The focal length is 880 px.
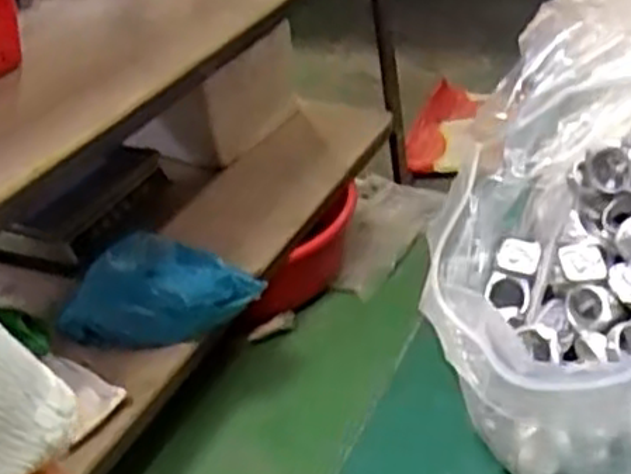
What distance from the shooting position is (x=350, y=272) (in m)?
1.665

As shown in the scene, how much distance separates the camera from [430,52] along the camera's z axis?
2392mm

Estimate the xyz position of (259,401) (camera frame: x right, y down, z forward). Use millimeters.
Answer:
(-91, 269, 1476)

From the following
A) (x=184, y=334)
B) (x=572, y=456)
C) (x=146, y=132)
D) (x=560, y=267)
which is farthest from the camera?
(x=146, y=132)

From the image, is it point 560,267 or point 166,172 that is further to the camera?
point 166,172

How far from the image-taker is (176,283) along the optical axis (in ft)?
4.203

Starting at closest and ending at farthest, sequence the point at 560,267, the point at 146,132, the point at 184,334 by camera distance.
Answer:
1. the point at 560,267
2. the point at 184,334
3. the point at 146,132

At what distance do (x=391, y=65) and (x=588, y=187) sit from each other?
57.76 inches

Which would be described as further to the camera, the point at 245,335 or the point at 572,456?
the point at 245,335

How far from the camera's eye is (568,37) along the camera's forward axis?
18.77 inches

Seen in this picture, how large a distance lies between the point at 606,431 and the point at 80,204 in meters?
1.365

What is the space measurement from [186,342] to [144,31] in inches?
22.50

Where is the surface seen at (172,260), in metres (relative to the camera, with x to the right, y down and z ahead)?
(-0.212, 0.034, 1.333)

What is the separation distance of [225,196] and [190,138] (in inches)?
6.36

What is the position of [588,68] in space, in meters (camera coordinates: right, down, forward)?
(0.144, -0.089, 0.453)

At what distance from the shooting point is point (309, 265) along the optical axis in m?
1.663

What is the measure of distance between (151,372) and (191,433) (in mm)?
252

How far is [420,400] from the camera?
428 millimetres

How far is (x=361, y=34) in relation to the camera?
2533 millimetres

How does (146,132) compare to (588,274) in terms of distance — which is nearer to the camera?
(588,274)

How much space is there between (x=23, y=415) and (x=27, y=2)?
4.645 ft

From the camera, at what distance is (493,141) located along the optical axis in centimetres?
48.8

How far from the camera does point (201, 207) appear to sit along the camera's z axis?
1625 mm
